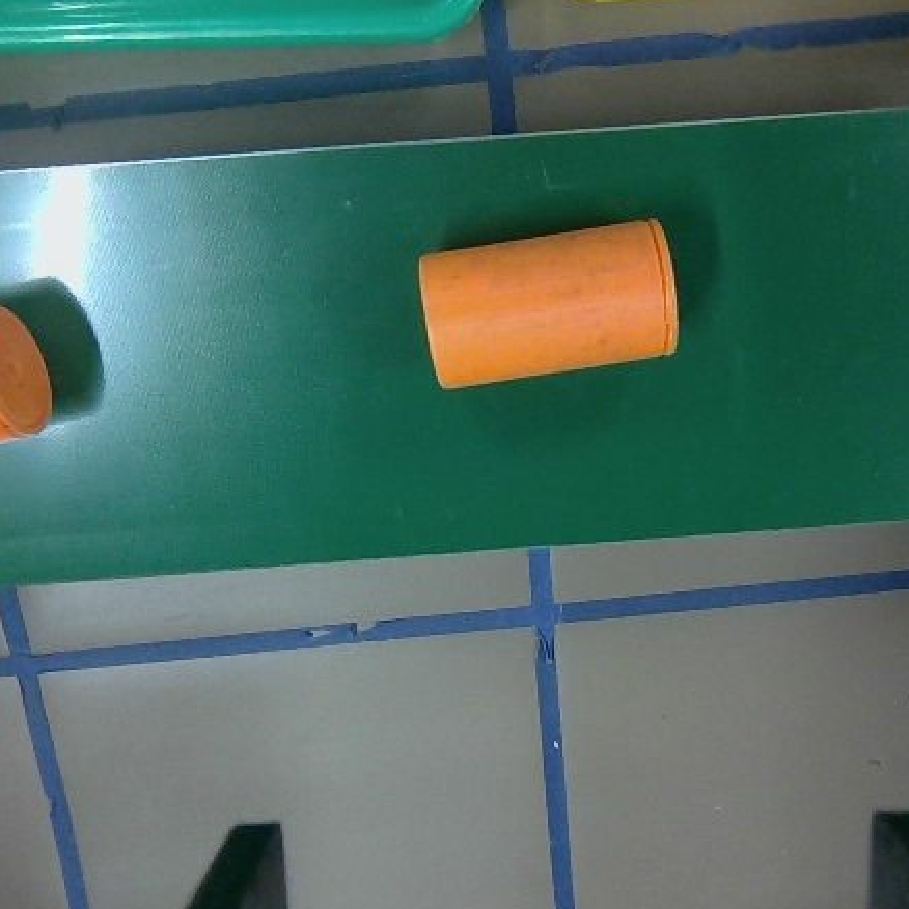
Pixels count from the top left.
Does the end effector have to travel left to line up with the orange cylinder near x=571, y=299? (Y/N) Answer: N
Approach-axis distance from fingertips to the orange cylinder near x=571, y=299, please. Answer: about 6.6 inches
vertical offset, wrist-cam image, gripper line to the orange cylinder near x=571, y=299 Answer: up: 4.0 inches
